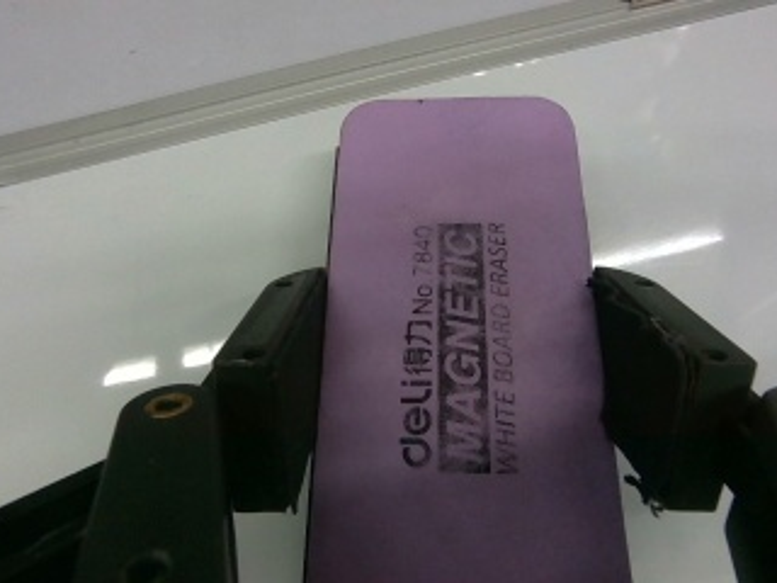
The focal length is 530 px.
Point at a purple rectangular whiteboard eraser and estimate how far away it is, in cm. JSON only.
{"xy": [467, 479], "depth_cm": 7.9}
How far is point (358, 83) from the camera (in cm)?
15.4
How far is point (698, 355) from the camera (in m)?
0.065
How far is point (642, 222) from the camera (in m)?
0.133
